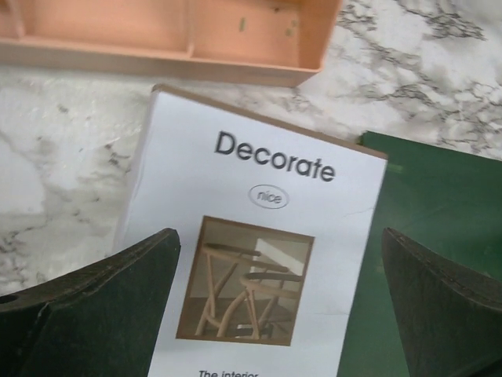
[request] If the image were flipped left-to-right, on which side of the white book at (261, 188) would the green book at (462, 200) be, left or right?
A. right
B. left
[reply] B
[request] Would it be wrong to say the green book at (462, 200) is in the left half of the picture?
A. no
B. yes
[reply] B
